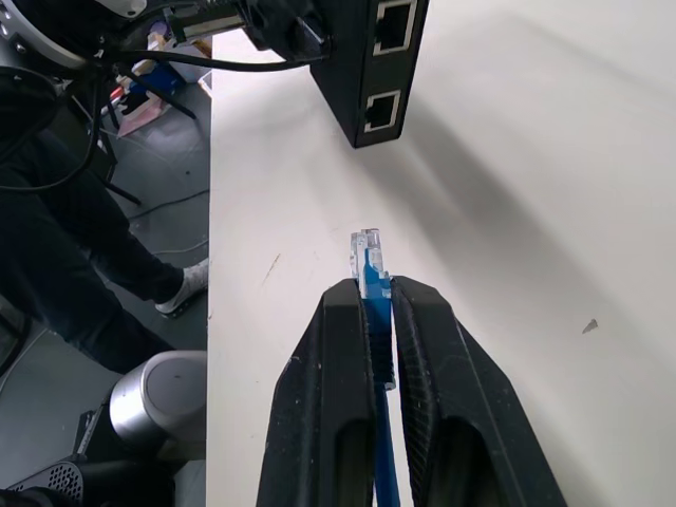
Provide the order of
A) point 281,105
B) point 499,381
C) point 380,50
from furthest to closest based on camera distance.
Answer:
point 281,105
point 380,50
point 499,381

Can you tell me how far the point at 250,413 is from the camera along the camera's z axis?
0.20m

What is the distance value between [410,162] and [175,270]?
1.03 metres

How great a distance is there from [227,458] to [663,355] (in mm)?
179

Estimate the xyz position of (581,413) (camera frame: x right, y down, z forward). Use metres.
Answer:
(0.086, 0.056, 0.142)

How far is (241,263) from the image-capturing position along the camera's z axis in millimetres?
253

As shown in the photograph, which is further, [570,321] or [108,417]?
[108,417]

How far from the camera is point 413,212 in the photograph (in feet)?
0.72

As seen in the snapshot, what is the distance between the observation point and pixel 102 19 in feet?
0.70

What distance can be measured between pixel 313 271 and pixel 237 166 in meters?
0.13

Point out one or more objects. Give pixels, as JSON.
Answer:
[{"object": "blue Ethernet cable", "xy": [372, 283]}]

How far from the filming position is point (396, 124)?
0.489 feet

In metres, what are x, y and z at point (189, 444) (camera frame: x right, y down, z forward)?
(-0.119, 0.159, 0.342)

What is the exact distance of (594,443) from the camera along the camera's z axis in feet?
0.45

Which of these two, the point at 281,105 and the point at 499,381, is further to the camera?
the point at 281,105

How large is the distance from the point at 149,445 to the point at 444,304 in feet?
1.10

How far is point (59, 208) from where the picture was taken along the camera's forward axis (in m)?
0.88

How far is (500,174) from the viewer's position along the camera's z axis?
21.2 cm
